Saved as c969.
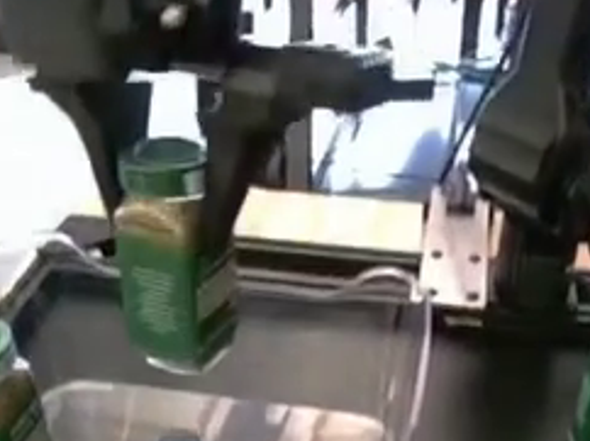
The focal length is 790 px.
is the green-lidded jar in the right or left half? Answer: left
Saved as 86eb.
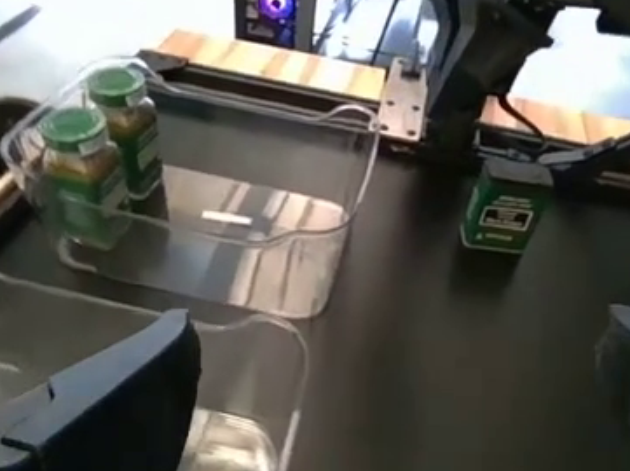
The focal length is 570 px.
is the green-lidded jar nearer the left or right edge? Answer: left
